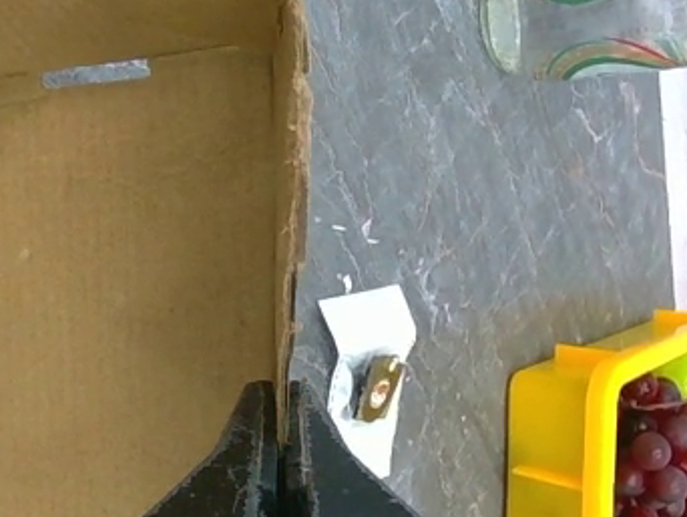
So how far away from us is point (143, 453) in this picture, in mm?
178 mm
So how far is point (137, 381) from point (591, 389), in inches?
10.4 in
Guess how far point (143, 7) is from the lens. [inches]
5.7 in
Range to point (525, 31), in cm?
36.8 cm
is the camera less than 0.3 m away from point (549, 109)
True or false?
false
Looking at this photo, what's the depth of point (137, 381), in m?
0.177 m
